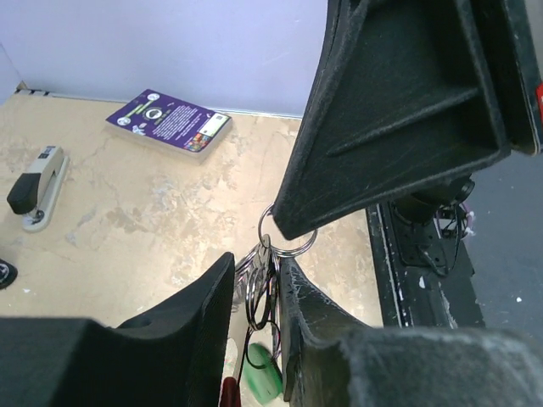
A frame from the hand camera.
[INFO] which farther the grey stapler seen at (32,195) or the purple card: The purple card
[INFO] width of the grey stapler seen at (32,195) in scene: 0.06 metres
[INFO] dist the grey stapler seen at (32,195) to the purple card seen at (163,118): 0.26 metres
